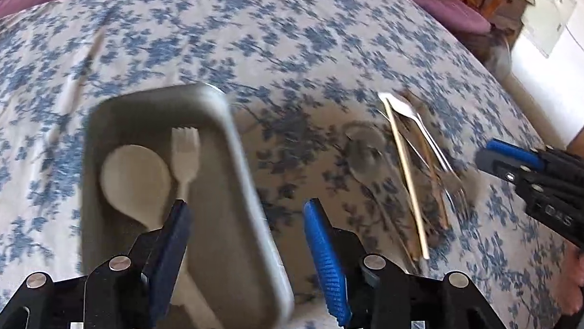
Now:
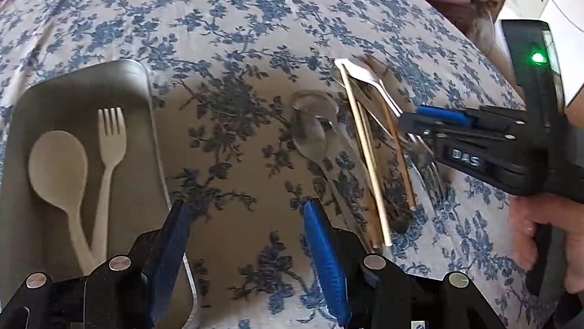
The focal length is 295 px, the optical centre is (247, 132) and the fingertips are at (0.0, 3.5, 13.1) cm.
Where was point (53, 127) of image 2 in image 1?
[126, 141]
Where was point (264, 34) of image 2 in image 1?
[315, 64]
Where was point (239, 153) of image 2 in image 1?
[303, 175]
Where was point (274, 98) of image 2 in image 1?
[329, 126]
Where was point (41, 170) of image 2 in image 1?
[118, 184]
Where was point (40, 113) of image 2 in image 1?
[111, 126]
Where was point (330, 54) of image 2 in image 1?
[374, 88]
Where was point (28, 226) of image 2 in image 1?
[100, 237]
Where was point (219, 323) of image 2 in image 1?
[288, 325]
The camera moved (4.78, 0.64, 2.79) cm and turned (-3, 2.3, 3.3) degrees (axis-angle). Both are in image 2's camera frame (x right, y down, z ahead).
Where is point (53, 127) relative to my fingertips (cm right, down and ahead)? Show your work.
In image 1: (126, 141)
Lens distortion: too large to triangulate
Estimated depth: about 22.5 cm
Right of the camera: about -17.6 cm
Down from the camera: about -0.5 cm
From the fingertips = (right, down, depth) - fingertips = (-17.6, -0.5, 22.5) - (0.0, 3.5, 13.1) = (-17.6, -4.0, 9.4) cm
Between the fingers? no
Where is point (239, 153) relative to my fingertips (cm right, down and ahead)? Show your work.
In image 1: (303, 175)
Lens distortion: small
Without the rotation = (303, 175) rotated by (3, -2.3, -3.3) degrees = (292, 156)
Shift in x = 292 - 239 = 53 px
Pixels from centre = 292 - 247 = 45 px
Depth = (focal length * move right - pixels from centre * move ahead) / shift = (295 * 4.78 - 45 * 2.79) / 53 = (1410.1 - 125.55) / 53 = 1284.55 / 53 = 24.2 cm
Right of the camera = (x - centre x) * depth / focal length = (239 - 247) * 24.2 / 295 = -0.7 cm
Down from the camera = (y - centre y) * depth / focal length = (153 - 132) * 24.2 / 295 = 1.7 cm
From the fingertips = (right, down, depth) - fingertips = (-0.7, 1.7, 24.2) - (0.0, 3.5, 13.1) = (-0.7, -1.8, 11.1) cm
Between the fingers? no
